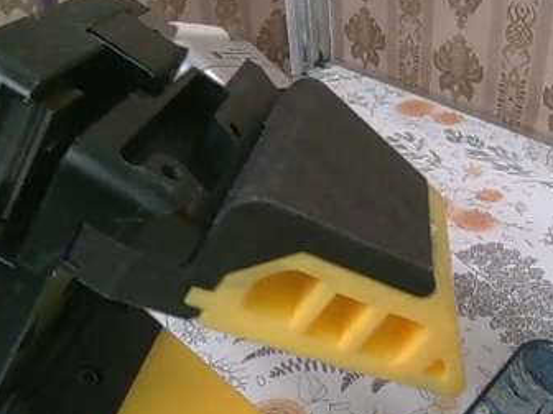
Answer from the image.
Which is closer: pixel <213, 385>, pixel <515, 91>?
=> Pixel <213, 385> is in front.
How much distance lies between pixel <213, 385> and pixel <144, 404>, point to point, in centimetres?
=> About 2.0 centimeters apart.
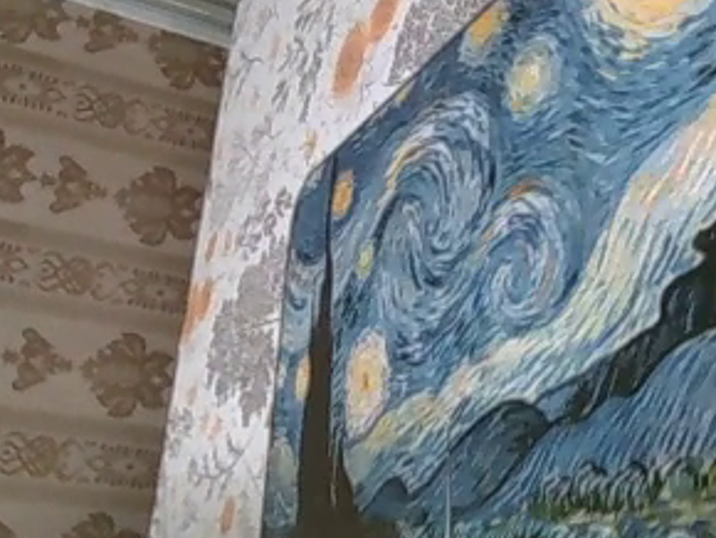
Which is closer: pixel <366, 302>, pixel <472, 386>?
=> Pixel <472, 386> is in front.
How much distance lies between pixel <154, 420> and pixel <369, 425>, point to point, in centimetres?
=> About 61.9 centimeters apart.
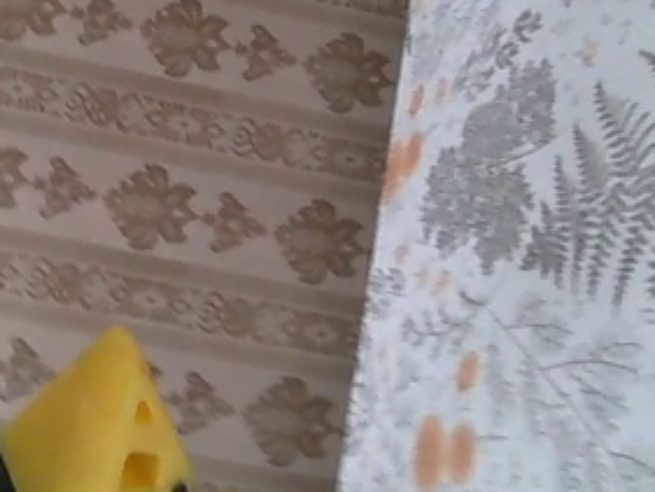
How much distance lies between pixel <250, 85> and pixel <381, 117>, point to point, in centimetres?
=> About 11.1 centimeters apart.
